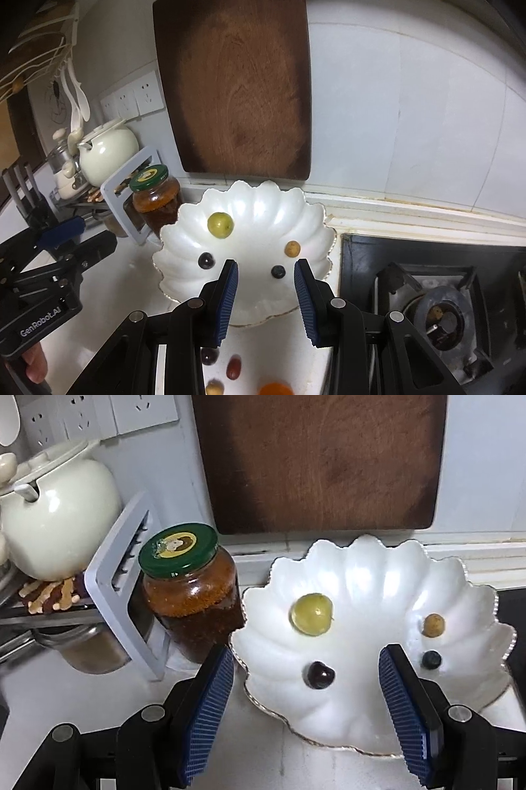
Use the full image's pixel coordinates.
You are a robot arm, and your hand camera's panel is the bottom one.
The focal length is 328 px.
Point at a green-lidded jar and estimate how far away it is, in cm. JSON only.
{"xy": [190, 589], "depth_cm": 29.0}
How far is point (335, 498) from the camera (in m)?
0.362
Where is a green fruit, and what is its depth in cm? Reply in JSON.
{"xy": [311, 615], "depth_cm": 35.2}
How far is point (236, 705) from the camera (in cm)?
31.8
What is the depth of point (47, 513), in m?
0.241
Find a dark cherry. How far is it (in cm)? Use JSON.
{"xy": [319, 676], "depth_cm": 31.0}
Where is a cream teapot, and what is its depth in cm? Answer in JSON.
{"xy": [54, 514], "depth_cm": 24.7}
